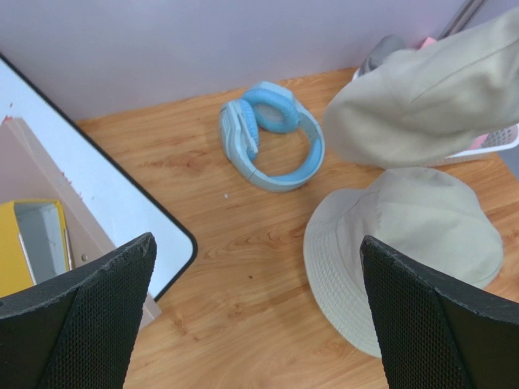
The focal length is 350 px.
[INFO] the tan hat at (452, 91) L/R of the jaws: right
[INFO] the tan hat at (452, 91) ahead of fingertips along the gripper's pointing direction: 14.8 cm
